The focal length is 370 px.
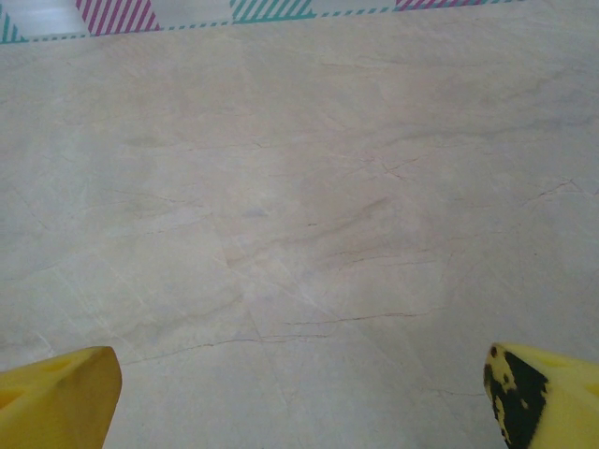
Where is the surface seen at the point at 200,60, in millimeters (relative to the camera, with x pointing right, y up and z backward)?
(-87, 153, -338)

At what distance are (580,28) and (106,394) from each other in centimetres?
40.2

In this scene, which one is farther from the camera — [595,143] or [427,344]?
[595,143]

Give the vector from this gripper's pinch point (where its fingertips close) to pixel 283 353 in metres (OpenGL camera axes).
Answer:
(-0.007, -0.021, -0.068)

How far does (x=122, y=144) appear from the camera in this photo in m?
0.27

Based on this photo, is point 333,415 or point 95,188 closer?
point 333,415

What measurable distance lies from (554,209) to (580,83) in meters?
0.13

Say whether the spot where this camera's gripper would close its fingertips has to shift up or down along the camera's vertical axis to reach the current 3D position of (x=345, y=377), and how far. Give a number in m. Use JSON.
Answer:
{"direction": "down", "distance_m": 0.028}

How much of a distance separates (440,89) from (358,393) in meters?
0.22

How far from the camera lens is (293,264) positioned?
0.619 feet

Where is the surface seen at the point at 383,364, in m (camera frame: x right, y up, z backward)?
(0.037, -0.058, -0.153)

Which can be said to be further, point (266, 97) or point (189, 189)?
point (266, 97)

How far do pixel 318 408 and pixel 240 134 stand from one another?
0.19 meters

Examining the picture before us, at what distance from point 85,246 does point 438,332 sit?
0.20 metres

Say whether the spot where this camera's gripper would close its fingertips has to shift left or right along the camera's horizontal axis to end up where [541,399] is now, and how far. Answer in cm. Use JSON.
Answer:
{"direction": "right", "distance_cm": 4.8}

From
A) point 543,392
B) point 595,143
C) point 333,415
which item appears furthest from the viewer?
point 595,143

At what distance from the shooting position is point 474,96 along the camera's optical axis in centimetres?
25.8

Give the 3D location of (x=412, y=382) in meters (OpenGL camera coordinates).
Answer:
(0.047, -0.063, -0.148)

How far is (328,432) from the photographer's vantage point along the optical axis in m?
0.14

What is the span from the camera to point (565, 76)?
0.26 metres

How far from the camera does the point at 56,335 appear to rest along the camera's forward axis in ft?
0.59

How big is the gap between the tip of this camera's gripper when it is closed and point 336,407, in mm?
66

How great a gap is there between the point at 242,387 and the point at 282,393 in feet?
0.06

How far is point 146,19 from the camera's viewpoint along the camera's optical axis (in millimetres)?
411

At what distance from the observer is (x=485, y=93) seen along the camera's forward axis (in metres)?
0.26

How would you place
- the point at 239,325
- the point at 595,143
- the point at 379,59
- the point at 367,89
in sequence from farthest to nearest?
the point at 379,59 > the point at 367,89 > the point at 595,143 > the point at 239,325

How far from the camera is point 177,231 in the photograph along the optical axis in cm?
21.1
